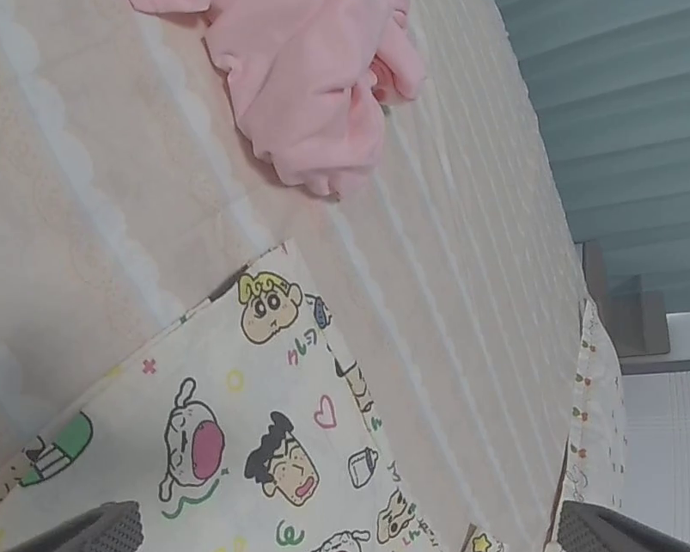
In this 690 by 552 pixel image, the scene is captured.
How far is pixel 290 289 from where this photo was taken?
0.262m

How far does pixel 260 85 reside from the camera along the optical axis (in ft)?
0.781

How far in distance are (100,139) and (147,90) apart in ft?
0.135

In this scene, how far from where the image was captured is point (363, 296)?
0.336m

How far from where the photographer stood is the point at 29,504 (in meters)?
0.132

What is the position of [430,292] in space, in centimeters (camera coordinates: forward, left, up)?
(42.3, -8.2, -1.6)

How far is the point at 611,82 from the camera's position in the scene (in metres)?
1.191

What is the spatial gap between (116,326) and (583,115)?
4.947 ft

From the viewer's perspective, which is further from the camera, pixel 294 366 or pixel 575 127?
pixel 575 127

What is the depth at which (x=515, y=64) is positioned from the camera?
98.7 cm

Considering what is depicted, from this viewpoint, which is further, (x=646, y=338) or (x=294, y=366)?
(x=646, y=338)

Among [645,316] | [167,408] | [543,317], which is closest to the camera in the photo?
[167,408]

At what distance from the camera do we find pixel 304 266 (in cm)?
27.3

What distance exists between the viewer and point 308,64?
230 millimetres

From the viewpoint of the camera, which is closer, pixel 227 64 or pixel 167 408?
pixel 167 408

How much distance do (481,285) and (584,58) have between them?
3.583 ft

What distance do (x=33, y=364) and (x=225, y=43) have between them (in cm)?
19.5

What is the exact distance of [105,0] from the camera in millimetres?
193

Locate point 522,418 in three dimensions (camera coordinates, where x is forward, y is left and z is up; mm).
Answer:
(620, -265, -211)

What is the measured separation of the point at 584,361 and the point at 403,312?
2.744 ft

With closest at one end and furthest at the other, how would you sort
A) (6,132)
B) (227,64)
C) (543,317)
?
(6,132) < (227,64) < (543,317)

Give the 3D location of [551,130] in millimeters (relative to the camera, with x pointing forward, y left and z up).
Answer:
(1365, -683, 488)

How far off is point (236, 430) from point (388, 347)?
16.2cm
